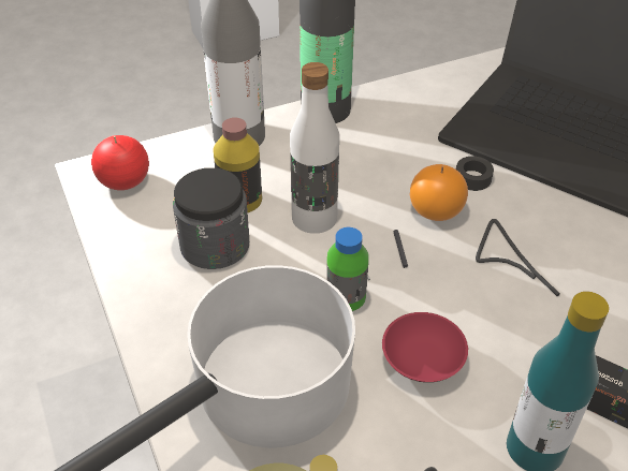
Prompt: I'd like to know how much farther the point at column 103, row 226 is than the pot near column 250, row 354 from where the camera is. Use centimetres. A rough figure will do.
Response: Along the optical axis, the point at column 103, row 226 is offset behind the pot near column 250, row 354 by 15 cm.

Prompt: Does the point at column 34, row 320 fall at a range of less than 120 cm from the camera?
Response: No.

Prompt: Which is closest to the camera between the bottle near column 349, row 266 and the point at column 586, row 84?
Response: Of the bottle near column 349, row 266 and the point at column 586, row 84, the lower depth value goes to the bottle near column 349, row 266.

